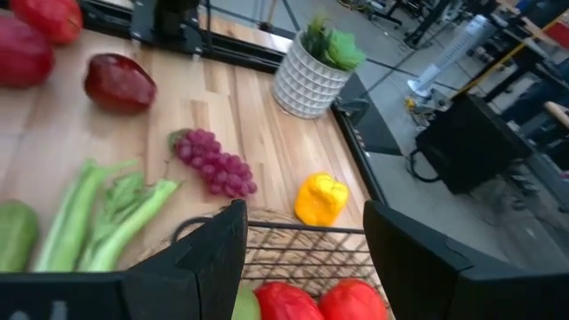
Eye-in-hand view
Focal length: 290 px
In this image, which is closer: the point at <435, 41> or the point at <264, 36>?
The point at <264, 36>.
Relative to the camera, is the point at <152, 297> farther off than the point at <305, 41>?
No.
how far away is the point at <366, 86> from the camera in this shot
281.5 cm.
I'd like to know the distance between the point at <319, 276> and the point at <435, 41>.
534.8 cm.
